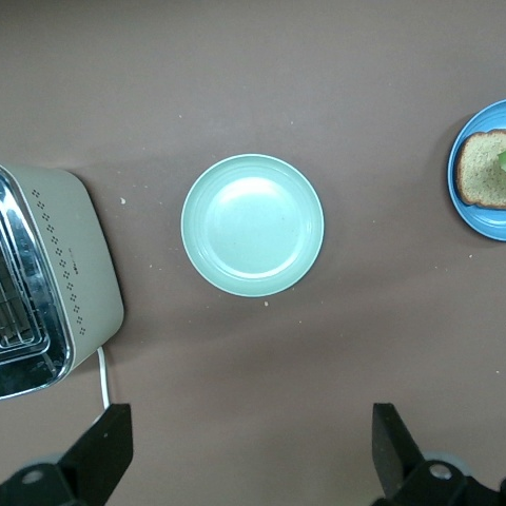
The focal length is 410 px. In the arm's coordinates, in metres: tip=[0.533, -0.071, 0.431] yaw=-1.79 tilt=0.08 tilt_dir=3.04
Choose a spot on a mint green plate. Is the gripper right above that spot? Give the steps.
Mint green plate: pixel (251, 224)
Spot straight below the gripper: (269, 250)
Offset right in the picture ≈ -0.025 m
Offset up in the picture ≈ 0.038 m
Picture right, in the arm's axes = (cos(yaw), sin(yaw)) = (cos(-1.79), sin(-1.79)) = (-0.217, -0.976)
Picture up, in the arm's axes = (-sin(yaw), cos(yaw)) = (0.976, -0.217)
Move = offset right * picture right + offset up * picture up = -0.025 * (-0.217, -0.976) + 0.038 * (0.976, -0.217) = (0.043, 0.016) m
New position = tip + move = (0.533, -0.071) + (0.043, 0.016) = (0.576, -0.055) m
Length of the move = sqrt(0.043^2 + 0.016^2) = 0.046 m
Lined up (within 0.02 m)? 0.046 >= 0.02, so no
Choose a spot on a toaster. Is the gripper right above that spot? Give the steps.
Toaster: pixel (19, 227)
Spot straight below the gripper: (269, 250)
Offset right in the picture ≈ -0.246 m
Offset up in the picture ≈ 0.056 m
Picture right, in the arm's axes = (cos(yaw), sin(yaw)) = (cos(-1.79), sin(-1.79)) = (-0.217, -0.976)
Picture up, in the arm's axes = (-sin(yaw), cos(yaw)) = (0.976, -0.217)
Move = offset right * picture right + offset up * picture up = -0.246 * (-0.217, -0.976) + 0.056 * (0.976, -0.217) = (0.108, 0.228) m
New position = tip + move = (0.533, -0.071) + (0.108, 0.228) = (0.641, 0.157) m
Length of the move = sqrt(0.108^2 + 0.228^2) = 0.252 m
Lined up (within 0.02 m)? 0.252 >= 0.02, so no
